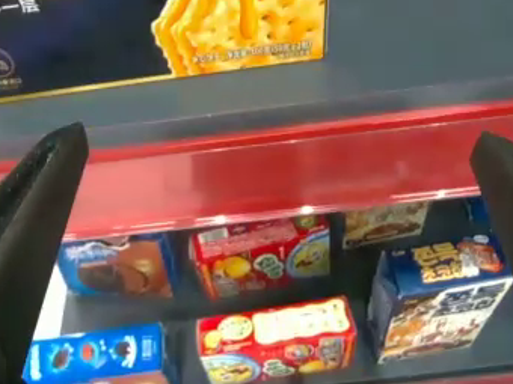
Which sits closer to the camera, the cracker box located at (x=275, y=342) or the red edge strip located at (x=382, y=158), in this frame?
red edge strip
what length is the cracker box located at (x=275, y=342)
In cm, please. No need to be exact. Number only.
14
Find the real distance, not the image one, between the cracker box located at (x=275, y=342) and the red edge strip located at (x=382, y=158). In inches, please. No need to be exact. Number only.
11
